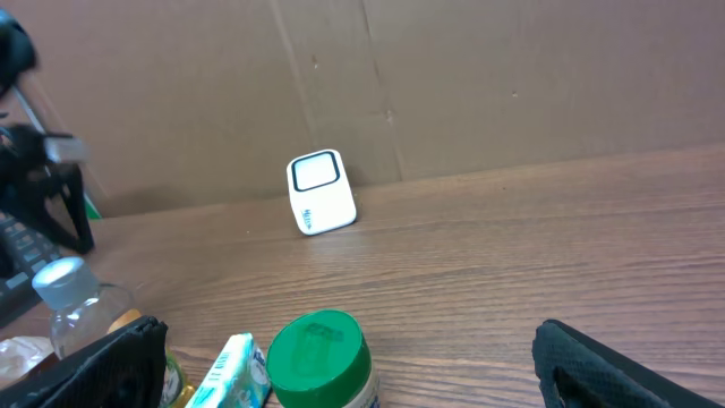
the green-lidded jar side relative to gripper (left/right):
left
the green-lidded jar ahead of fingertips along the tool axis (cm):
8.7
the green-lidded jar vertical offset from gripper line, tool frame (cm; count up as positive):
-11.1
